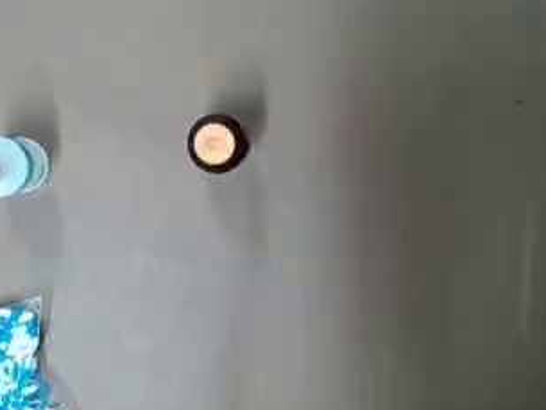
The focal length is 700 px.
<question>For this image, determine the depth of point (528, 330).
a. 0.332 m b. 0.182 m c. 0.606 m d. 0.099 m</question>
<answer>c</answer>
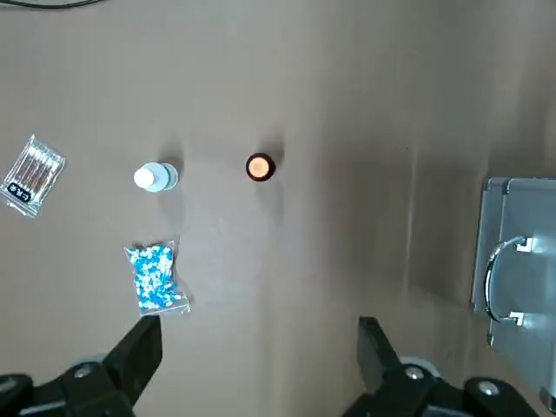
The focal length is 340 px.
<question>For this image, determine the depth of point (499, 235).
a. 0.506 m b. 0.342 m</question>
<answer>a</answer>
